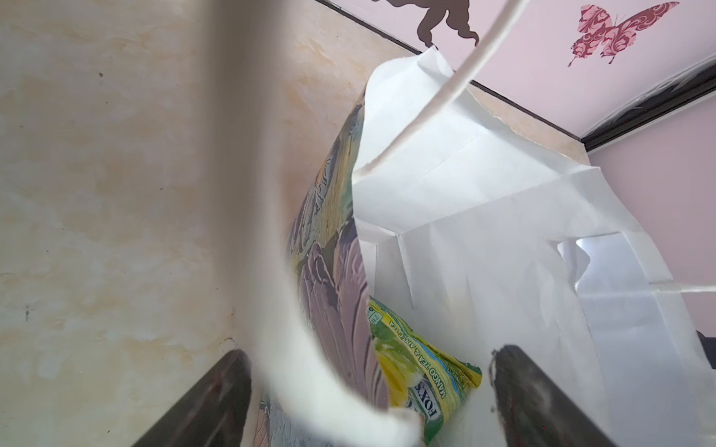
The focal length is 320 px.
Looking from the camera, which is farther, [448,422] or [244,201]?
[244,201]

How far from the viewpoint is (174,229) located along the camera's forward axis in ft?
1.02

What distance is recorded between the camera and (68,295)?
26.5 centimetres

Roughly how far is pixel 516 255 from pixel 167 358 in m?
0.29

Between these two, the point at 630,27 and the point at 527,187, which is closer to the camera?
the point at 527,187

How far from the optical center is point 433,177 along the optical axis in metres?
0.23

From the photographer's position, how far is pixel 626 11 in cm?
55.0

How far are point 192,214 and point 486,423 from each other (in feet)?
1.00

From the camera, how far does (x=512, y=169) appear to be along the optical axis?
198mm

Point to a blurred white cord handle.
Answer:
(254, 111)

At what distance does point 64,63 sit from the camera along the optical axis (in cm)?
30.2

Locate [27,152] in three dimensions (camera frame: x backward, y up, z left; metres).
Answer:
(-0.274, 0.056, 0.274)

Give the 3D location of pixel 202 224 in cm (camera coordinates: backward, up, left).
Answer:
(-32.3, 0.1, 15.1)

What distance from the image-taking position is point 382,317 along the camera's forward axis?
0.967 feet

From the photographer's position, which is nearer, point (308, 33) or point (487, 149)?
point (487, 149)

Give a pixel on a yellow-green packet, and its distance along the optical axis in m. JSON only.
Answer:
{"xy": [414, 360], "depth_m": 0.272}

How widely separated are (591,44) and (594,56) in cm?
3.4

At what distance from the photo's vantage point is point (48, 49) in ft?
0.98

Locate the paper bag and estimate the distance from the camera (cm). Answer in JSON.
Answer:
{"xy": [479, 210], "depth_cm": 25.4}

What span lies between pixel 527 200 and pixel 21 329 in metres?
0.37
